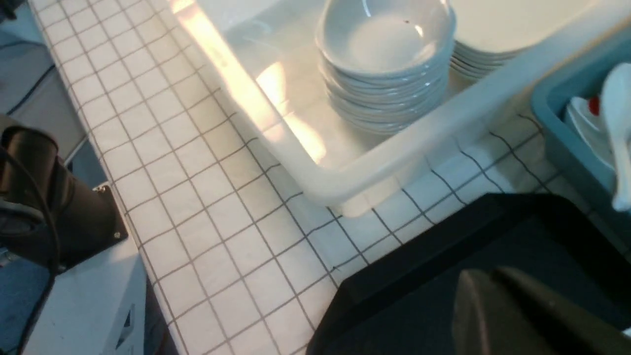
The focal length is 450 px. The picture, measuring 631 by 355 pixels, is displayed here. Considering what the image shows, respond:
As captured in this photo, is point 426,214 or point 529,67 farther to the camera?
point 426,214

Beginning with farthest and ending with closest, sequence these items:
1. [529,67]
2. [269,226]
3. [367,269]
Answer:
[269,226] → [367,269] → [529,67]

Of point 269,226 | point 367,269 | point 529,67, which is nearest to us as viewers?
point 529,67

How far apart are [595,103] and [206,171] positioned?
1.364 ft

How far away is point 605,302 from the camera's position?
40.6 centimetres

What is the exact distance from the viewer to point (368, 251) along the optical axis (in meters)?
0.458

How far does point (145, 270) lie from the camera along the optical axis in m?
0.490

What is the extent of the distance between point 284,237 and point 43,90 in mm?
640

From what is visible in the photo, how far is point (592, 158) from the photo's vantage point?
38.0 cm

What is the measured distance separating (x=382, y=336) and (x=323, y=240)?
111 millimetres

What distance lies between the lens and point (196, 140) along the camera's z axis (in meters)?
0.552

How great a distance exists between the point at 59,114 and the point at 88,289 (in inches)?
17.55

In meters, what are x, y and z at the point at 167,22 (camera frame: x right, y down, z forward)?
(-0.229, -0.238, 0.656)

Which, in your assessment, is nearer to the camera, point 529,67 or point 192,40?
point 529,67

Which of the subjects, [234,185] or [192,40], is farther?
[234,185]

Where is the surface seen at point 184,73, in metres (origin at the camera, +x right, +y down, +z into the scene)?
(-0.190, -0.152, 0.606)

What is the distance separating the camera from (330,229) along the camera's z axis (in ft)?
1.558

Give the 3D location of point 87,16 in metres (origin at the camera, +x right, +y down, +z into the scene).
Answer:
(-0.366, -0.261, 0.693)

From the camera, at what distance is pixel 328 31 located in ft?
1.459

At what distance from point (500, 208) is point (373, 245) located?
5.04 inches

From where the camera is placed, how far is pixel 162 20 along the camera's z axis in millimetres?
662

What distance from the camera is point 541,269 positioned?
1.394 feet

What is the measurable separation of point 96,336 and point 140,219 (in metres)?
0.136
